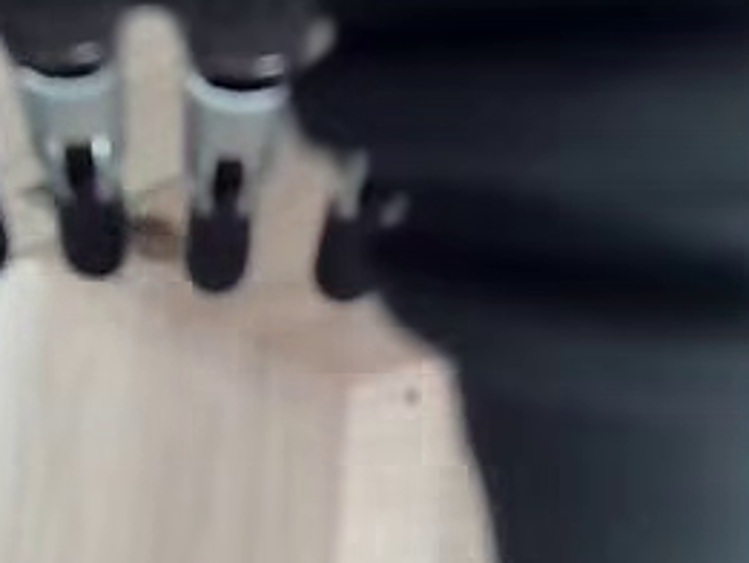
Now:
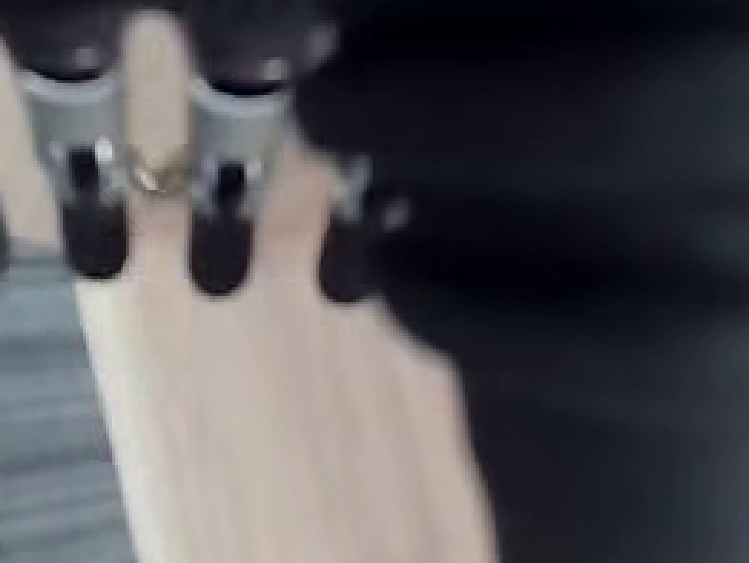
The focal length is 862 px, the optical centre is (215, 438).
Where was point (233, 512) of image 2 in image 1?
[59, 556]
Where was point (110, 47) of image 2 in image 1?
on the gripper
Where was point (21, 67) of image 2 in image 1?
on the gripper
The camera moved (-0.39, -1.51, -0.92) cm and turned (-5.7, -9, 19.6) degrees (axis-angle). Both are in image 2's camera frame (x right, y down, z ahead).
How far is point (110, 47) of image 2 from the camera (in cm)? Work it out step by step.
Same point in image 1: it moves with the camera, so can't triangulate
Depth ≈ 12.6 cm
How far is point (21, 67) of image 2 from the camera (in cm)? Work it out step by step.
Same point in image 1: it moves with the camera, so can't triangulate
Depth ≈ 13.1 cm
